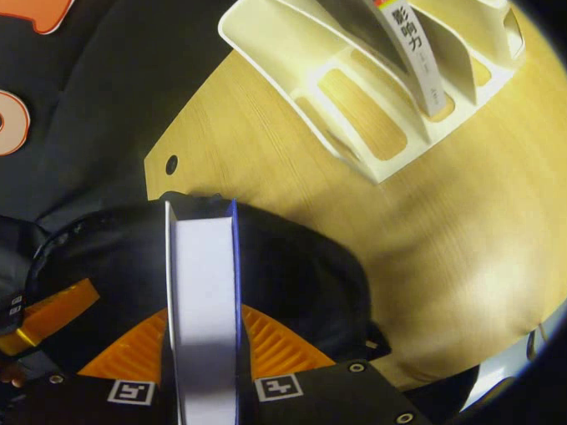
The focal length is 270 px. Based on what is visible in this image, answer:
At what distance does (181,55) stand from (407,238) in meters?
0.569

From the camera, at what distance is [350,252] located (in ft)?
1.072

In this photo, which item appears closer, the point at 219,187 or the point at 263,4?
the point at 263,4

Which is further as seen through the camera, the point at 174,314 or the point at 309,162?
the point at 309,162

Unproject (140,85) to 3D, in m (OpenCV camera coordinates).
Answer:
(-0.298, -0.328, 0.476)

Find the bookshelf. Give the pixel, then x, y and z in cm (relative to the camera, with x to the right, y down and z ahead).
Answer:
(368, 98), at (12.8, -16.5, 32.5)

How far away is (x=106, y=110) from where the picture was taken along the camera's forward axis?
1.588 ft

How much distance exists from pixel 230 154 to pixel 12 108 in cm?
49.8

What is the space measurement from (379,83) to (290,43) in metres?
0.136

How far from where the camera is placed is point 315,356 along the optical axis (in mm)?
95

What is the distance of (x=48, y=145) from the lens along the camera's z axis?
0.465m

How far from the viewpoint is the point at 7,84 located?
0.808 ft

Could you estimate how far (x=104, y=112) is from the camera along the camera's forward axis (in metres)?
0.485

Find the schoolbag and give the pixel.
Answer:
[310, 283]

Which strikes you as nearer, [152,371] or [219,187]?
[152,371]

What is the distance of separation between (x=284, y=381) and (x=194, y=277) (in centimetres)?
7.2

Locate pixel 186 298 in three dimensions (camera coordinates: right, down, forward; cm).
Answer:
(-4.3, 4.8, 11.7)

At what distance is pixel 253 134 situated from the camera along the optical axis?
0.461m

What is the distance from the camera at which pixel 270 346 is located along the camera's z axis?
10.3 centimetres
